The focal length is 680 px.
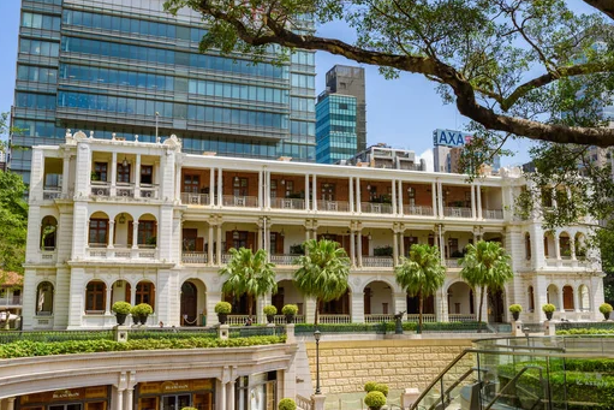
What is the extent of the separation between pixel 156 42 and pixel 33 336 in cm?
5358

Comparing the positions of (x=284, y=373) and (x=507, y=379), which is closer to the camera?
(x=507, y=379)

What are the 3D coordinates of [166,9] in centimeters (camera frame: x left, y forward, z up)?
(354, 1712, 493)

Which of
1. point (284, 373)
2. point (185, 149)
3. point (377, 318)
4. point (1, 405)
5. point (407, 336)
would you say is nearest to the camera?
point (1, 405)

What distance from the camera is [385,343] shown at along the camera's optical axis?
1609 inches

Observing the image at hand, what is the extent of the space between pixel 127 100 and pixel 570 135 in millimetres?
67065

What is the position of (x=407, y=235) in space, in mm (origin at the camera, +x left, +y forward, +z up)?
(-8010, 53852, -2383)

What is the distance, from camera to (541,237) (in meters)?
51.9

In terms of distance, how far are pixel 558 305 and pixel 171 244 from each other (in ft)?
96.1

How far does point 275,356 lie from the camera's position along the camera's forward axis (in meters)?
34.0

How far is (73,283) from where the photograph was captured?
40.9 meters

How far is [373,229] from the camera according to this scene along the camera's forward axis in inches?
2092

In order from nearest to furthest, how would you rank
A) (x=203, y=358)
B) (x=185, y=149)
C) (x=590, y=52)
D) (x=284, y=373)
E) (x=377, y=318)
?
(x=590, y=52)
(x=203, y=358)
(x=284, y=373)
(x=377, y=318)
(x=185, y=149)

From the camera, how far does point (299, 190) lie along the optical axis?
51.2 m

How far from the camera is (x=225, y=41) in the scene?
48.1 ft

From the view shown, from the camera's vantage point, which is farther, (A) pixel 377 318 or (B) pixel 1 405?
(A) pixel 377 318

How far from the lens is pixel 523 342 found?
11.0 meters

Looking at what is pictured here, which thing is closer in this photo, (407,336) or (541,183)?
(541,183)

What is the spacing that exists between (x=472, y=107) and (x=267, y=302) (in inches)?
1418

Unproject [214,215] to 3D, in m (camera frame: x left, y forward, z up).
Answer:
(6.32, 46.72, -0.74)

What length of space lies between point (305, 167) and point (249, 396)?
2116 cm

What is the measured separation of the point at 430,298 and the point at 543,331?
10673 millimetres

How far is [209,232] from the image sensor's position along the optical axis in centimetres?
4685
